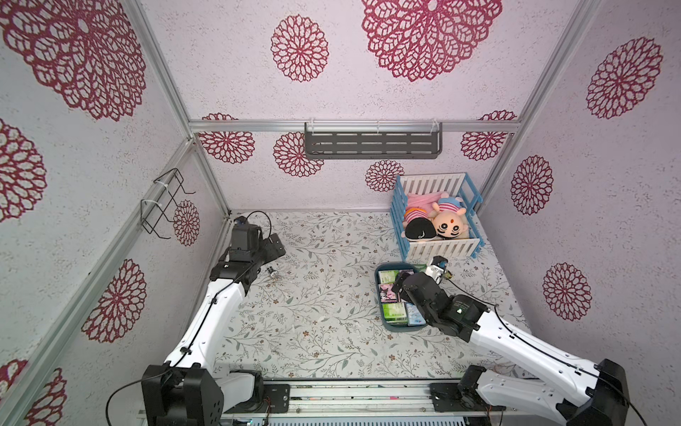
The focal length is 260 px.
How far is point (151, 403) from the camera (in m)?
0.394
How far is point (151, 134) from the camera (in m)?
0.788
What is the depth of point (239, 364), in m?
0.819
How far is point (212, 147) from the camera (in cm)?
103.2
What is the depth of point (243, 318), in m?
0.915
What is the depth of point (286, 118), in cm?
94.6
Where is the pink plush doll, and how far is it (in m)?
(418, 227), 1.030 m
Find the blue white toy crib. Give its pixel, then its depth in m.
(406, 184), 1.098 m
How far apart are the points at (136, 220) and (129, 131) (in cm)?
23.9
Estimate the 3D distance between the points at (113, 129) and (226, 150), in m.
0.409
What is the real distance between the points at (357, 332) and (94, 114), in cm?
90.6
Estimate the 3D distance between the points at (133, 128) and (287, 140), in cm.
47.2
